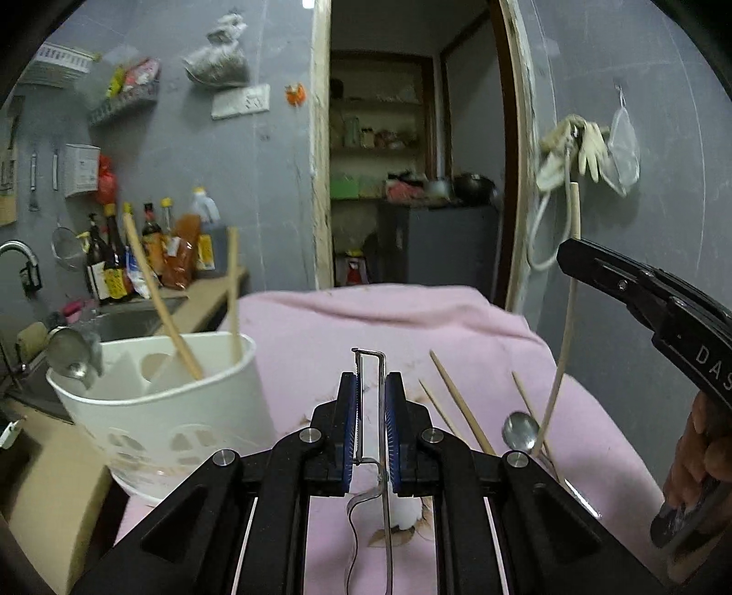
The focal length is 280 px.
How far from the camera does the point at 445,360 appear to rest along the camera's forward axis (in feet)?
1.134

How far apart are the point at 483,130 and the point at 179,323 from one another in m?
1.600

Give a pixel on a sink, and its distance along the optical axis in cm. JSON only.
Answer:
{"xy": [133, 321], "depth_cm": 51.1}

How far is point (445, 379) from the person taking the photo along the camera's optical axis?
309 millimetres

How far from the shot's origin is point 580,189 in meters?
0.676

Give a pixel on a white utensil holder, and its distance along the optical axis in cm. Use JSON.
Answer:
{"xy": [156, 398], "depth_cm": 10.3}

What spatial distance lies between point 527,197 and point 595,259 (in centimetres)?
94.1

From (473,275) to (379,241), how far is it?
582 mm

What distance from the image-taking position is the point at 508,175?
878mm

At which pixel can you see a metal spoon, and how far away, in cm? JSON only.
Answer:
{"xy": [520, 433], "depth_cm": 20.6}

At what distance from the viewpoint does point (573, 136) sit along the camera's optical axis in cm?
57.0

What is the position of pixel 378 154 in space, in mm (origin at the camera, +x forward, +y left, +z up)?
(1891, -83, 1165)

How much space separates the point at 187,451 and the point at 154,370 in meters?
0.088

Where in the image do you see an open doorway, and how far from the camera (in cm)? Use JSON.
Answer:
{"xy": [412, 160], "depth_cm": 193.6}

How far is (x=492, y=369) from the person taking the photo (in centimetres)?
31.9

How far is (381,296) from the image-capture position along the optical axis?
484 mm

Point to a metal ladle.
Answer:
[69, 353]

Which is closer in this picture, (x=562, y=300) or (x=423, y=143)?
(x=562, y=300)

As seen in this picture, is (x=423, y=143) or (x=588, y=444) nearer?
(x=588, y=444)

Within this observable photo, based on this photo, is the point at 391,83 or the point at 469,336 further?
the point at 391,83

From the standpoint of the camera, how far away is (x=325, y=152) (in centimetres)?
71.2

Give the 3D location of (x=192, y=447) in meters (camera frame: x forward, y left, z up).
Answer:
(0.120, 0.097, -0.077)

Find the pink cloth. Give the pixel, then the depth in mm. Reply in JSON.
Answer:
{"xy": [320, 321], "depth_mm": 429}
